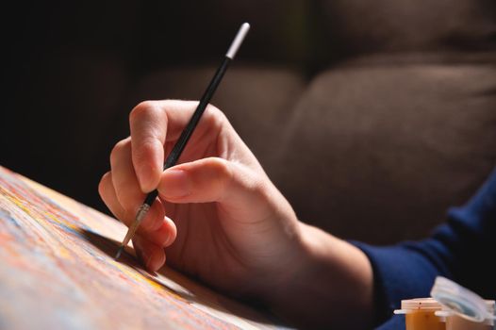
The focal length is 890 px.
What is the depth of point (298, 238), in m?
0.676
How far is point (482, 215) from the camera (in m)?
0.846
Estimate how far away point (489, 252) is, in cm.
84.4
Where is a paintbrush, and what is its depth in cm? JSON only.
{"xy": [187, 132], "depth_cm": 61.0}
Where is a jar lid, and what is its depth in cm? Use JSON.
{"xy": [421, 304], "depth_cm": 50.2}
